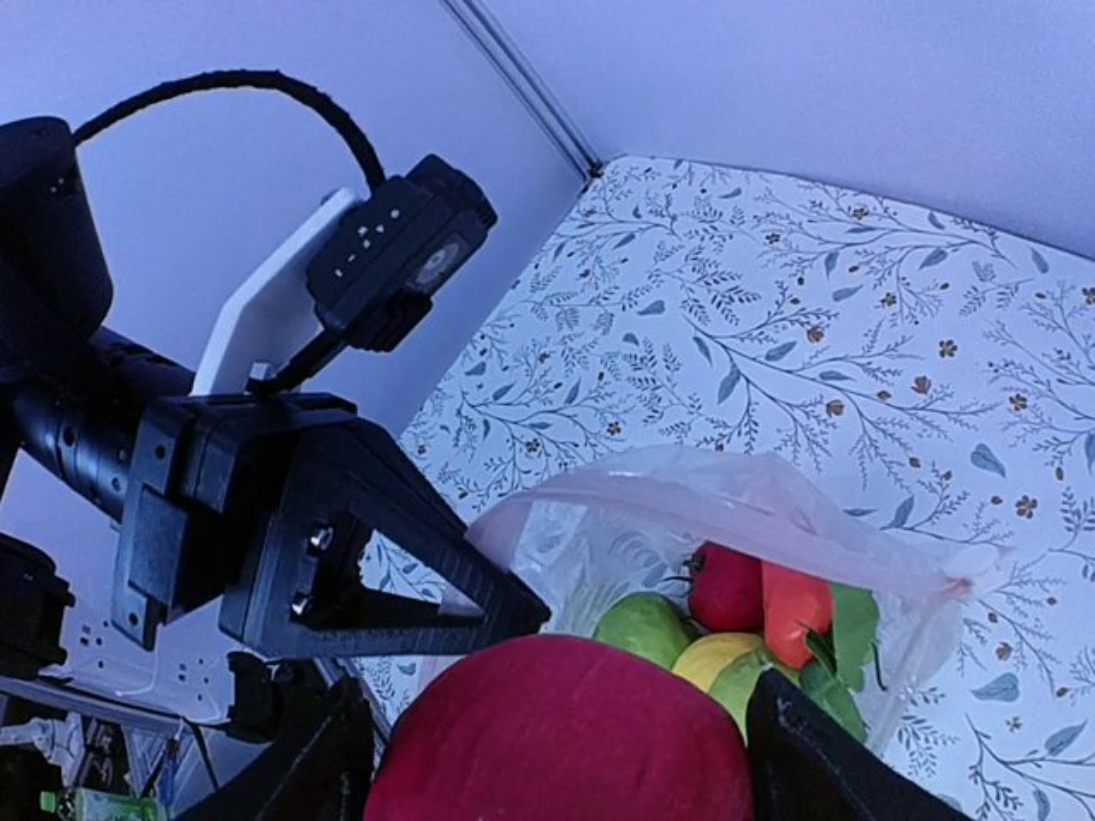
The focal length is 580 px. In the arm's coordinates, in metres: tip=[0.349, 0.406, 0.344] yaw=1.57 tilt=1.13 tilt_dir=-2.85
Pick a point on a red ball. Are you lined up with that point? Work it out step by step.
Red ball: pixel (553, 727)
Going straight down, the gripper lands at: (557, 705)
Error right in the image ≈ 0.006 m
Error up in the image ≈ -0.005 m
Image right, in the arm's axes = (cos(yaw), sin(yaw)) = (cos(1.57), sin(1.57)) = (0.001, 1.000)
Image up, in the arm's axes = (-sin(yaw), cos(yaw)) = (-1.000, 0.001)
Move = error right · image right + error up · image up = 0.006 · (0.001, 1.000) + (-0.005) · (-1.000, 0.001) = (0.005, 0.006) m
Goal = tip + move = (0.349, 0.406) + (0.005, 0.006) = (0.354, 0.412) m
Length of the move = √(0.005² + 0.006²) = 0.008 m
Lined up (within 0.02 m)? 0.008 < 0.02, so yes
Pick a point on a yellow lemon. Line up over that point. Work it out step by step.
Yellow lemon: pixel (712, 654)
Going straight down, the gripper lands at: (557, 705)
Error right in the image ≈ -0.048 m (measured in the arm's xy plane; from this camera angle, the point appears right of the landing spot)
Error up in the image ≈ 0.049 m
Image right, in the arm's axes = (cos(yaw), sin(yaw)) = (cos(1.57), sin(1.57)) = (0.001, 1.000)
Image up, in the arm's axes = (-sin(yaw), cos(yaw)) = (-1.000, 0.001)
Move = error right · image right + error up · image up = -0.048 · (0.001, 1.000) + 0.049 · (-1.000, 0.001) = (-0.049, -0.048) m
Goal = tip + move = (0.349, 0.406) + (-0.049, -0.048) = (0.300, 0.358) m
Length of the move = √((-0.049)² + (-0.048)²) = 0.069 m
Lined up before the move (within 0.02 m)? 0.069 ≥ 0.02, so no
